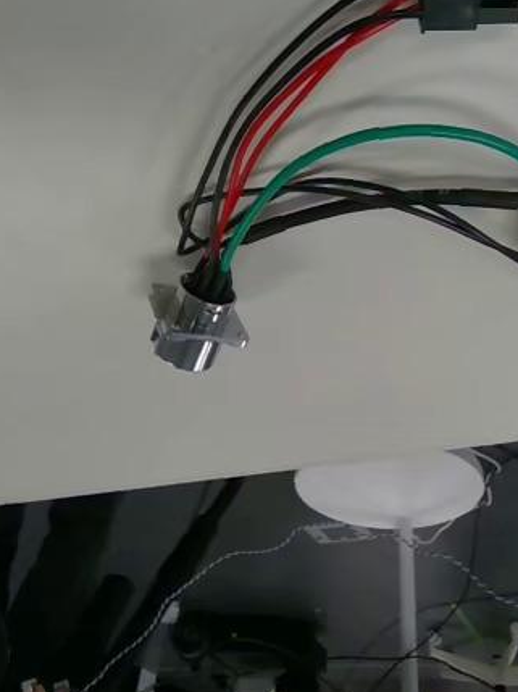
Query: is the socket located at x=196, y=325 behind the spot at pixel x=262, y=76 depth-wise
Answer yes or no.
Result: yes
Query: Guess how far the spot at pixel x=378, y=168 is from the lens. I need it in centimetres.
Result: 17.6 cm
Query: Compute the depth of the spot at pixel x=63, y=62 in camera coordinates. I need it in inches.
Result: 6.5 in
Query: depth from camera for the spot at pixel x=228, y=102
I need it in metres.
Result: 0.167 m
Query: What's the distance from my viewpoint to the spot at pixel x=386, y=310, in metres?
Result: 0.219 m
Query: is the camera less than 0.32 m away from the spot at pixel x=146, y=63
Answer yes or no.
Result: yes
